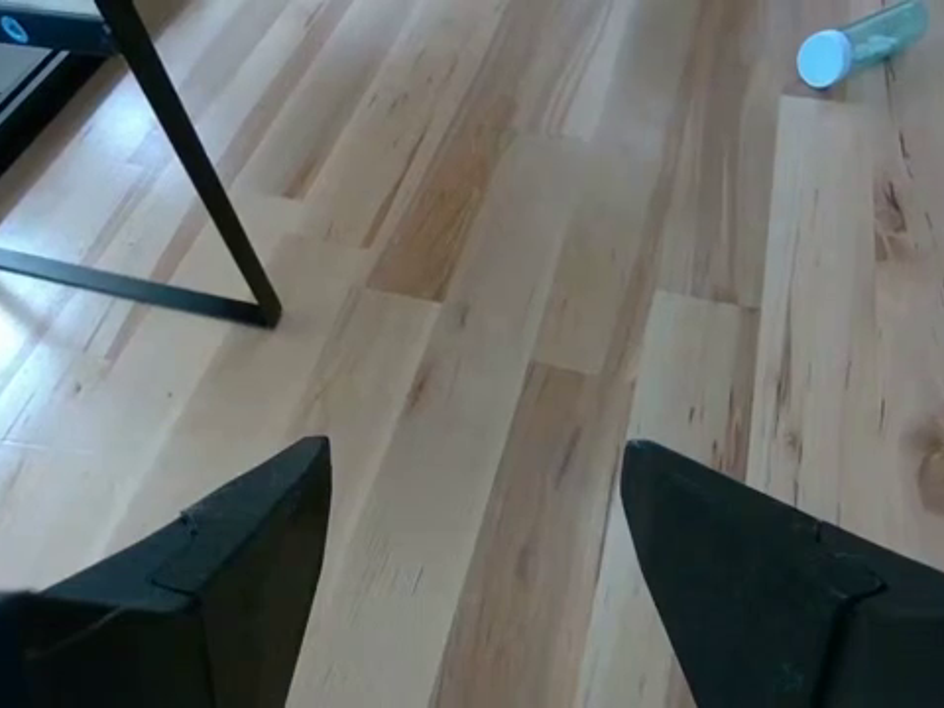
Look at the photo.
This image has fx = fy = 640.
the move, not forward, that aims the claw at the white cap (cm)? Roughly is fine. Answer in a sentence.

The gripper is lined up with the white cap once it moves 19 cm to the right and 9 cm up.

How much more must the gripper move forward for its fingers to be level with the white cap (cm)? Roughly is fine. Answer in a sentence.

Along the gripper's pointing direction, the white cap lies ahead of the fingertips by 26 cm.

